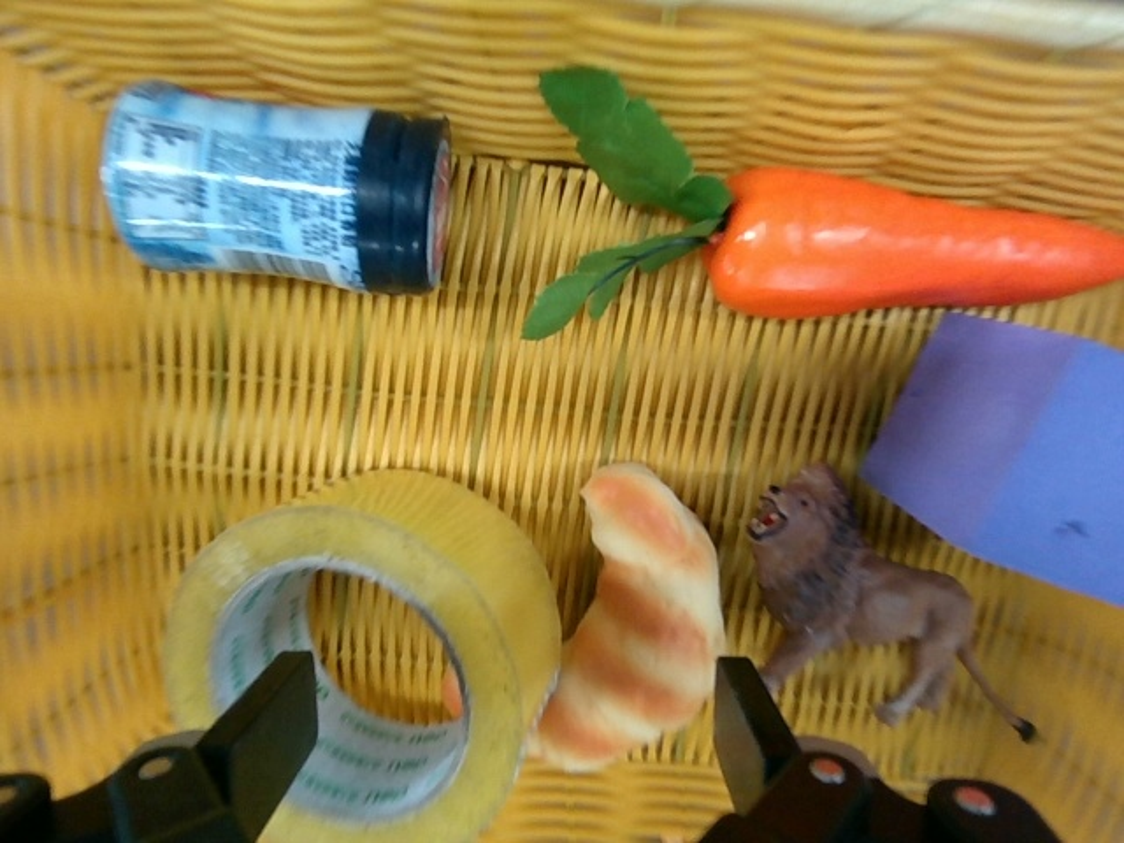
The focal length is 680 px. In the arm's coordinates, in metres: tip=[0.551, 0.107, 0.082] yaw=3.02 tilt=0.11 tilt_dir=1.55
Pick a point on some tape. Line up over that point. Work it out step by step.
Tape: at (411, 531)
Spot straight below the gripper: (526, 603)
Gap right in the picture ~ -0.029 m
Gap up in the picture ~ 0.027 m
Picture right, in the arm's axes = (cos(yaw), sin(yaw)) = (cos(3.02), sin(3.02)) = (-0.993, 0.121)
Picture up, in the arm's axes = (-sin(yaw), cos(yaw)) = (-0.121, -0.993)
Move = gap right * picture right + gap up * picture up = -0.029 * (-0.993, 0.121) + 0.027 * (-0.121, -0.993) = (0.026, -0.030) m
Target = tip + move = (0.551, 0.107) + (0.026, -0.030) = (0.577, 0.077) m
Length of the move = sqrt(0.026**2 + (-0.030)**2) = 0.040 m
Lined up already (within 0.02 m)? 0.040 >= 0.02, so no
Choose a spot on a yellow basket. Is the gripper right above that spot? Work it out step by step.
Yellow basket: at (172, 404)
Spot straight below the gripper: (526, 603)
Gap right in the picture ~ -0.121 m
Gap up in the picture ~ 0.051 m
Picture right, in the arm's axes = (cos(yaw), sin(yaw)) = (cos(3.02), sin(3.02)) = (-0.993, 0.121)
Picture up, in the arm's axes = (-sin(yaw), cos(yaw)) = (-0.121, -0.993)
Move = gap right * picture right + gap up * picture up = -0.121 * (-0.993, 0.121) + 0.051 * (-0.121, -0.993) = (0.114, -0.065) m
Target = tip + move = (0.551, 0.107) + (0.114, -0.065) = (0.665, 0.042) m
Length of the move = sqrt(0.114**2 + (-0.065)**2) = 0.131 m
Lined up (within 0.02 m)? 0.131 >= 0.02, so no
